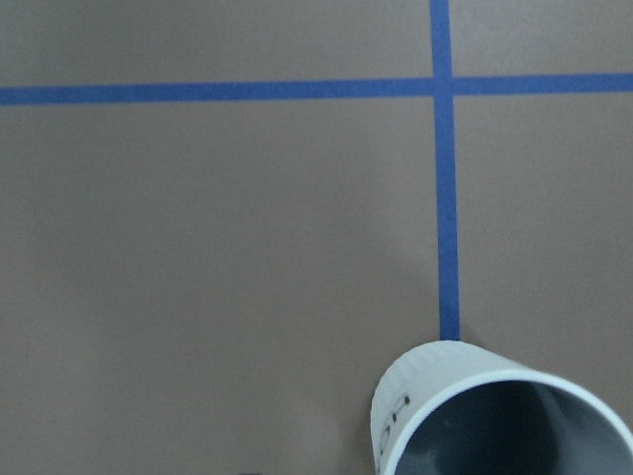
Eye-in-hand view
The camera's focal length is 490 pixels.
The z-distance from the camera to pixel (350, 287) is 244mm.
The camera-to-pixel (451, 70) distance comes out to 248mm.
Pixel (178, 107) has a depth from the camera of 254mm.
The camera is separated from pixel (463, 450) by 233mm.
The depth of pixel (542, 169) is 243mm.
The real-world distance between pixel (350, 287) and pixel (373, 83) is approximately 105mm.
